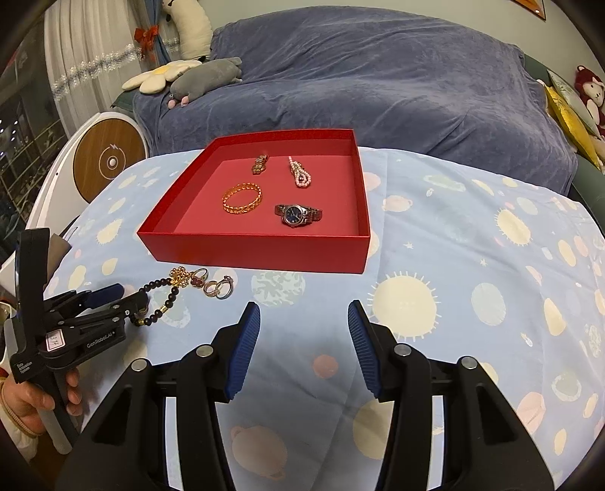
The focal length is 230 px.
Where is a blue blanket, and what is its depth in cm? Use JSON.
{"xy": [427, 85], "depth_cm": 74.5}
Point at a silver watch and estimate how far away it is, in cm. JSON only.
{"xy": [295, 215], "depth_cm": 25.5}
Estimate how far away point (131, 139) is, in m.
0.84
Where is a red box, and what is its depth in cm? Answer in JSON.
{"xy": [280, 247], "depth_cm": 19.5}
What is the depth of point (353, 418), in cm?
12.8
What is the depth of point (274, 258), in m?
0.21
